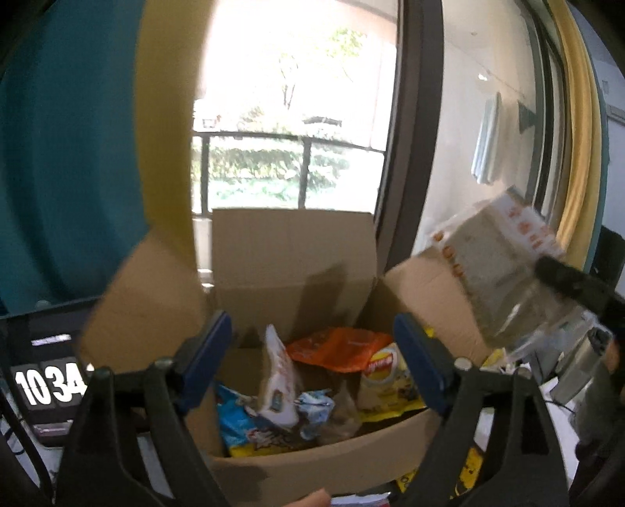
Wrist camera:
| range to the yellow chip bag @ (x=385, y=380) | 24 cm |
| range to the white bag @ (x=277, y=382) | 21 cm |
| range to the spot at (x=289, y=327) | 37 cm |
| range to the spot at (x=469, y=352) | 22 cm |
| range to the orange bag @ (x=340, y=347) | 32 cm |
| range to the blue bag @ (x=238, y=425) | 19 cm |
